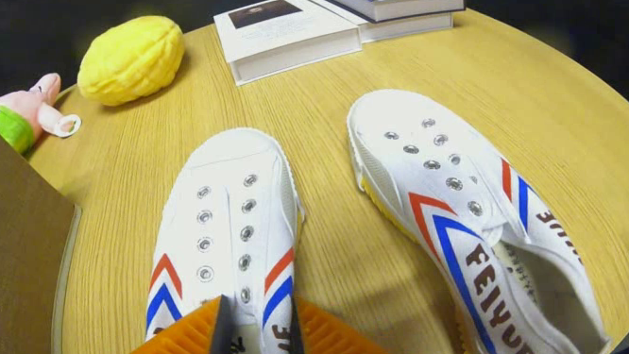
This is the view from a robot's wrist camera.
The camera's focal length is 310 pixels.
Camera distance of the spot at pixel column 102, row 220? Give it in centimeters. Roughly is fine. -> 22 centimeters
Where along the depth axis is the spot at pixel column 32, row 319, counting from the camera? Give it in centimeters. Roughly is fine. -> 12 centimeters
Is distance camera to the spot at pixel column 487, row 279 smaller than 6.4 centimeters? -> No
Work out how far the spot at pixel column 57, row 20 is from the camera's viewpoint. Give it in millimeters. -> 441 millimeters
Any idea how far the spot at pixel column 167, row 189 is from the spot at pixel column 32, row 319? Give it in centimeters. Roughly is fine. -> 17 centimeters
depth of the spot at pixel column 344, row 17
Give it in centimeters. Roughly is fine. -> 36 centimeters
